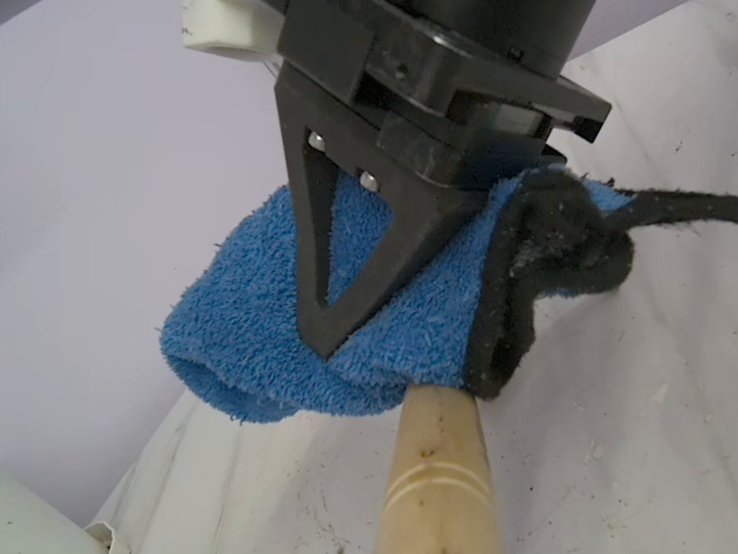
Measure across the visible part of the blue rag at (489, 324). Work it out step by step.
Actual span ≈ 4.6 cm
Edges: (480, 209), (496, 396)
Span in pixels = sqrt((496 - 480)^2 + (396 - 209)^2) = 188 px
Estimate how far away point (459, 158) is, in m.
0.133
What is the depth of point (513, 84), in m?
0.135
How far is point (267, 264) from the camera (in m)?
0.201
